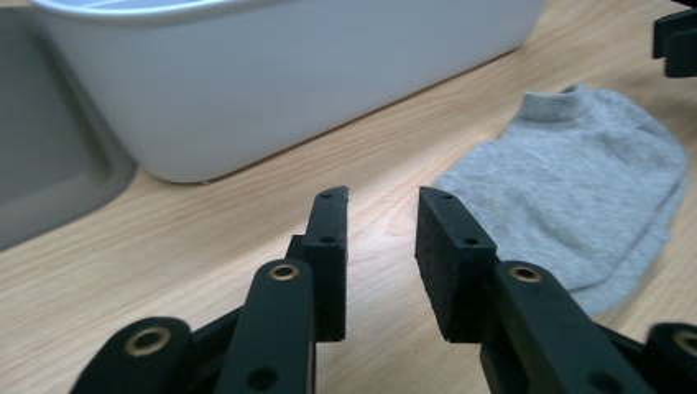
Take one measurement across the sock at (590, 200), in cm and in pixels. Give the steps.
Real size ~ 9.2 cm
Endpoints: (512, 118), (650, 264)
Apparent size = sqrt((650 - 512)**2 + (264 - 118)**2) = 201 px
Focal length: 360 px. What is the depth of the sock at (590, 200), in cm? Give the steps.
Depth = focal length * real size / apparent size = 360 * 9.2 / 201 = 16.5 cm
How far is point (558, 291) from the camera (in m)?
0.065
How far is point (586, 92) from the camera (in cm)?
19.3
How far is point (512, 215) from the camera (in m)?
0.146
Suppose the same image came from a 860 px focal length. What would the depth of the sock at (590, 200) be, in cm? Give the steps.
Depth = focal length * real size / apparent size = 860 * 9.2 / 201 = 39.4 cm
